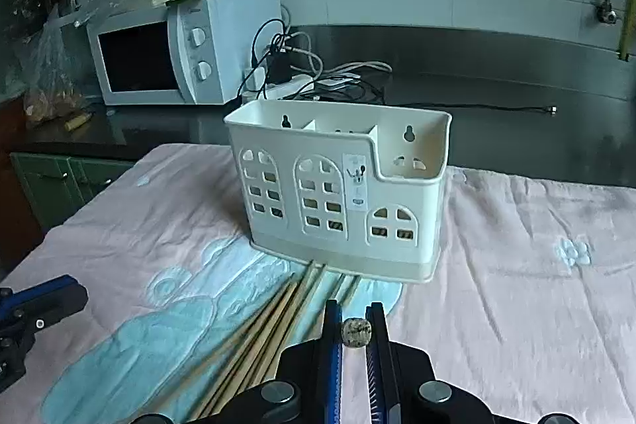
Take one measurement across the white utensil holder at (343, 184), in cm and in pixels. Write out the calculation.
Real size ~ 15.2 cm
Edges: (325, 263), (339, 103)
Size in the image = sqrt((339 - 325)**2 + (263 - 103)**2) = 161 px
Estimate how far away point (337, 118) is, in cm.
37.4
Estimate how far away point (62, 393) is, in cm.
26.7
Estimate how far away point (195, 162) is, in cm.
60.7
